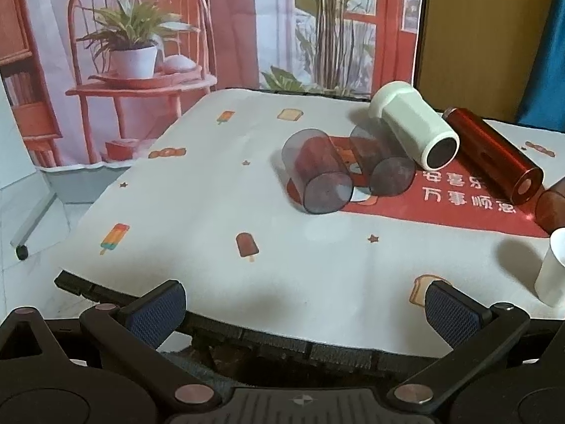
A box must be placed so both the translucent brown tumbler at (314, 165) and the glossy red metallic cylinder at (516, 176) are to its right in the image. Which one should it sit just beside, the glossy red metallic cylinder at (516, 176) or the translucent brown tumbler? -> the translucent brown tumbler
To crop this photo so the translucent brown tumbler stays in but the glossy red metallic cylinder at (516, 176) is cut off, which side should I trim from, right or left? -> right
